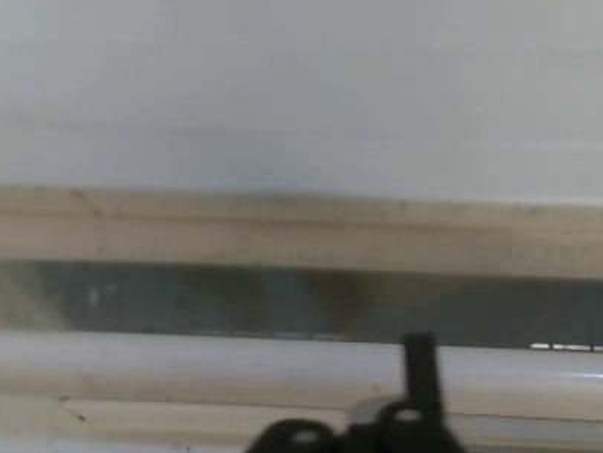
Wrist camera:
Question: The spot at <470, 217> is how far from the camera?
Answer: around 26.3cm

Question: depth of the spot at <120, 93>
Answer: around 28.0cm

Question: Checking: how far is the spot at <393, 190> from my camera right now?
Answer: around 25.9cm

